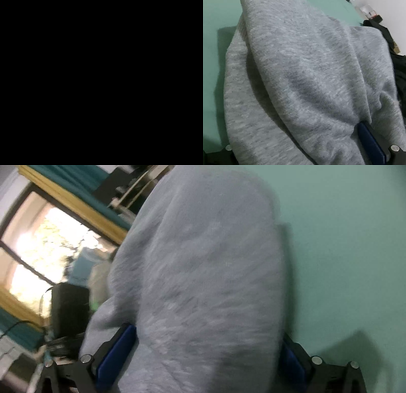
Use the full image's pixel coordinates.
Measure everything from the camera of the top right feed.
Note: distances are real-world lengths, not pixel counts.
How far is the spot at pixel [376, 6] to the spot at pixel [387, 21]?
~36 cm
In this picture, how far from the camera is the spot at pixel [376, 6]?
~168 cm
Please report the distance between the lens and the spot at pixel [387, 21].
~177 cm
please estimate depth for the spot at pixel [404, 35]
~153 cm
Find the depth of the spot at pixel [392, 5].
~159 cm
